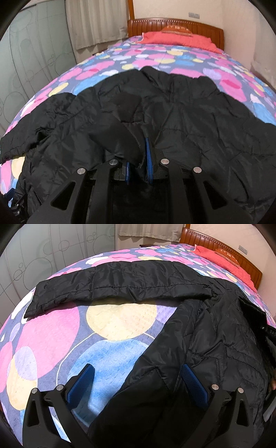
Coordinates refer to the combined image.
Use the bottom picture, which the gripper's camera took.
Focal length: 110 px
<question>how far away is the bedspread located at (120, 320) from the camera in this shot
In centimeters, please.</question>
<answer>Depth: 13.6 centimeters.</answer>
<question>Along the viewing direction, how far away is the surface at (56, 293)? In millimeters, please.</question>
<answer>About 135 millimeters from the camera.</answer>
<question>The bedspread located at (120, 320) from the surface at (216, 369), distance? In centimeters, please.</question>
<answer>12.6 centimeters or so.</answer>
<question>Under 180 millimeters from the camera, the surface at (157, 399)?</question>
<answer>Yes</answer>
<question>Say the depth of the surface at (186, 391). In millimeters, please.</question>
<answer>I'd estimate 83 millimeters.</answer>
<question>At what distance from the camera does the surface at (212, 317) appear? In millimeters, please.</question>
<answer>117 millimeters from the camera.</answer>
